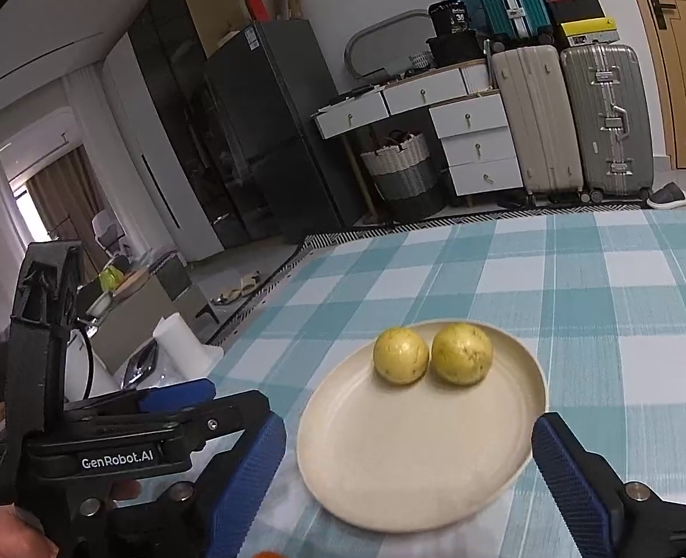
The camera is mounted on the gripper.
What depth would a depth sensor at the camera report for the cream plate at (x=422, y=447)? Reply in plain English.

Roughly 0.238 metres from the viewpoint.

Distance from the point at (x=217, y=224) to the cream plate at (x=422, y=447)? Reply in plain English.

They're about 3.130 metres apart.

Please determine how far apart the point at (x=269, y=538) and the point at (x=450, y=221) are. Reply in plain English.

My estimate is 1.759 metres.

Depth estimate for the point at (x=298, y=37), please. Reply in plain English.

It's roughly 1.893 metres from the lens.

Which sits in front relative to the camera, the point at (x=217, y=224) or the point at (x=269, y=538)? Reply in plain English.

The point at (x=269, y=538), it seems.

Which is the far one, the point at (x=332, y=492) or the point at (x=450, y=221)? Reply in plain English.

The point at (x=450, y=221) is further.

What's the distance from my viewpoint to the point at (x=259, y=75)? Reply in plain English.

Roughly 1.834 metres.

